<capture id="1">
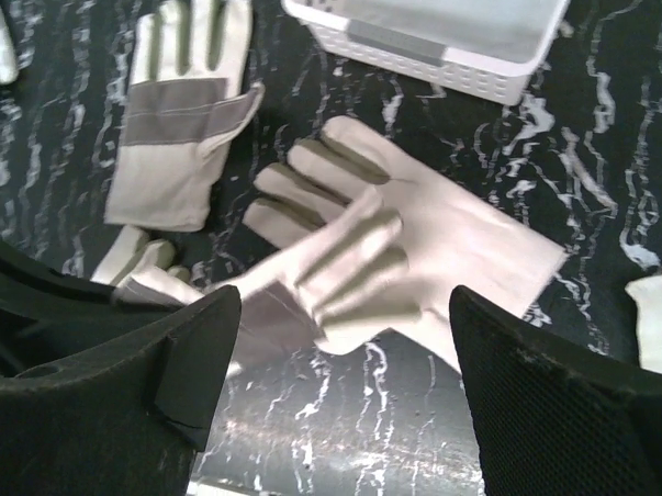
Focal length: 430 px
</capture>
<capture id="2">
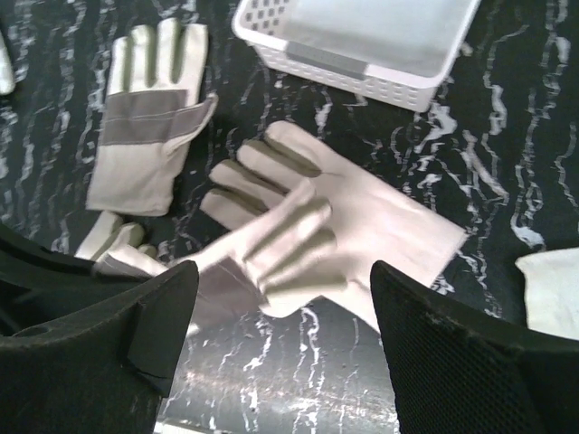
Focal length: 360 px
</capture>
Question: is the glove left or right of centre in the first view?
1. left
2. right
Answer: 1.

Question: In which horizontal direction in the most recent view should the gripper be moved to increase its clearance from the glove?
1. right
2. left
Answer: 1.

